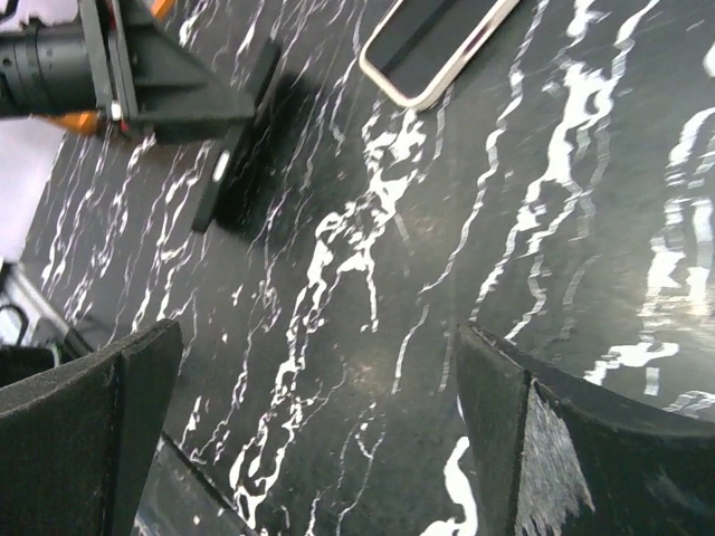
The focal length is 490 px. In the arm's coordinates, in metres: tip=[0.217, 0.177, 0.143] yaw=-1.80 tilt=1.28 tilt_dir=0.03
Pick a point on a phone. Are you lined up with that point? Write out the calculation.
Phone: at (431, 32)
Going straight down, the gripper lands at: (484, 367)
Error right in the picture ≈ -0.005 m
Error up in the picture ≈ 0.202 m
Picture right, in the arm's axes = (cos(yaw), sin(yaw)) = (cos(-1.80), sin(-1.80)) = (-0.227, -0.974)
Picture up, in the arm's axes = (-sin(yaw), cos(yaw)) = (0.974, -0.227)
Move = error right · picture right + error up · picture up = -0.005 · (-0.227, -0.974) + 0.202 · (0.974, -0.227) = (0.198, -0.041) m
Goal = tip + move = (0.217, 0.177) + (0.198, -0.041) = (0.415, 0.136) m
Length of the move = √(0.198² + (-0.041)²) = 0.202 m
Lined up (within 0.02 m)? 0.202 ≥ 0.02, so no
